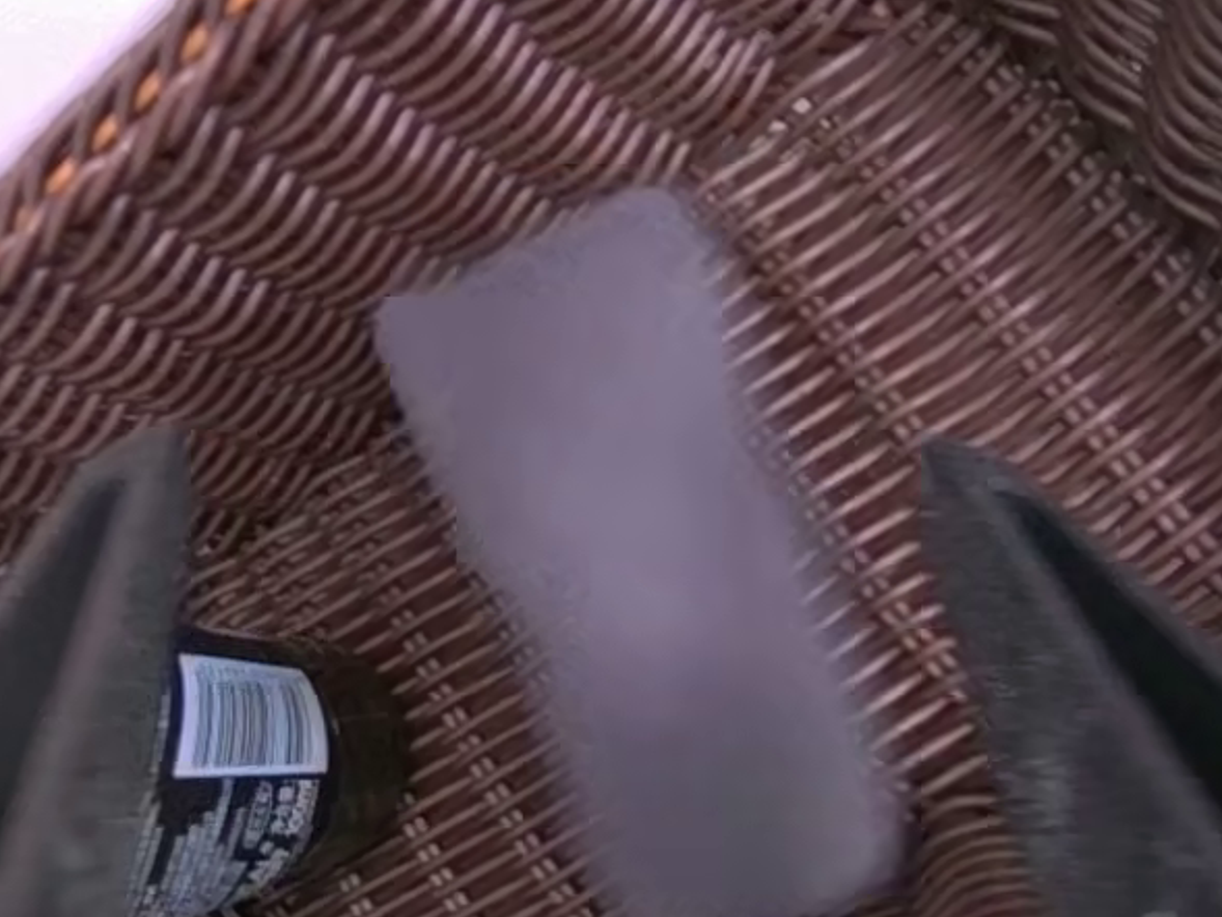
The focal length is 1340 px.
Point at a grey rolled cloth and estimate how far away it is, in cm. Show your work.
Position in the image: (642, 573)
Opposite edges: (515, 637), (814, 518)
Size in the image = sqrt((814 - 515)^2 + (637 - 518)^2) = 322 px
Physical size: about 6.4 cm
Distance = focal length * physical size / size in the image = 1340 * 6.4 / 322 = 26.6 cm
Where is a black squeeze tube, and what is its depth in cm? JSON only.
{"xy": [239, 762], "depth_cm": 23.0}
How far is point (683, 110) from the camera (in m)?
0.244
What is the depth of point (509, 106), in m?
0.228
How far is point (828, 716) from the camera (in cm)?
24.1
